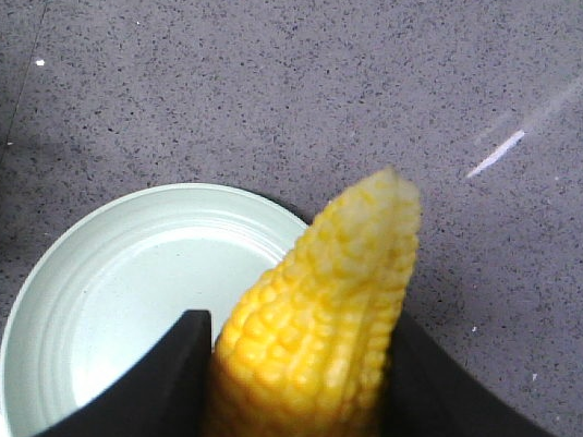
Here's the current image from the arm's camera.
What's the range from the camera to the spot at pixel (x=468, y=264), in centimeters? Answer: 35.9 centimeters.
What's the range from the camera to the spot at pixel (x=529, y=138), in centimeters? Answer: 38.6 centimeters.
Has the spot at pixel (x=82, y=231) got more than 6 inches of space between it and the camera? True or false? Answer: True.
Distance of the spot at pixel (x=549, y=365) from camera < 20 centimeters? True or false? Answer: False.
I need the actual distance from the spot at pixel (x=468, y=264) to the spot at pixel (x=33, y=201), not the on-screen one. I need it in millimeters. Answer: 281 millimeters.
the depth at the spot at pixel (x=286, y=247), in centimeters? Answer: 32.7 centimeters.
